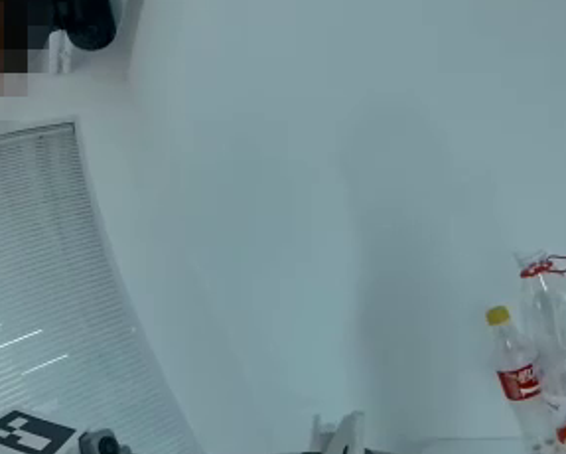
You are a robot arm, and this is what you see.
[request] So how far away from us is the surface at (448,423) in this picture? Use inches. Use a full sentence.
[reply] The distance between the lens and the surface at (448,423) is 15.4 in.
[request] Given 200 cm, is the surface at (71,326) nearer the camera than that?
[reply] yes
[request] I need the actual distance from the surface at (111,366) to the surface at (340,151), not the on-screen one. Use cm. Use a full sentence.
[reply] The Euclidean distance from the surface at (111,366) to the surface at (340,151) measures 100.4 cm.
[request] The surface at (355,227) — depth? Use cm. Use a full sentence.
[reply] The distance between the lens and the surface at (355,227) is 48.4 cm.
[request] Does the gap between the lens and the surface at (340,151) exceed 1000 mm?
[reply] no
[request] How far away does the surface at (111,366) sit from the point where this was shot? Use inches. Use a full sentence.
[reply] The depth of the surface at (111,366) is 36.1 in.
